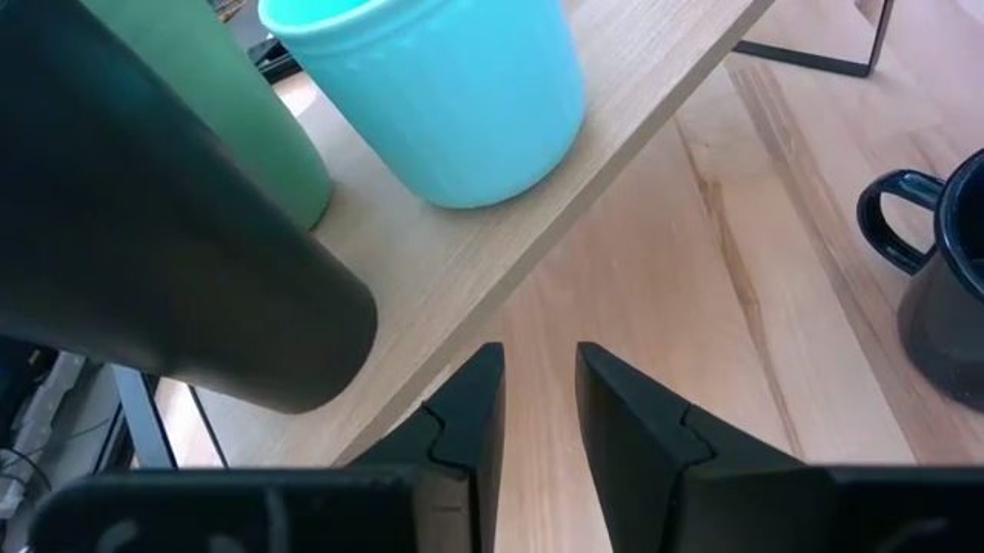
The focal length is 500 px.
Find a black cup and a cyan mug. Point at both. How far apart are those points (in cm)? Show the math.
Black cup: pixel (165, 278), depth ≈ 12.2 cm
Cyan mug: pixel (446, 74), depth ≈ 13.6 cm
Difference in the image plane ≈ 8.8 cm
Depth difference = 13.6 - 12.2 = 1.4 cm
Distance = sqrt(difference in the image plane^2 + depth difference^2) = sqrt(8.8^2 + 1.4^2) = 8.9 cm
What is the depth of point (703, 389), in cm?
27.2
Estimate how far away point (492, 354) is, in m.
0.10
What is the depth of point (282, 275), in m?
0.15
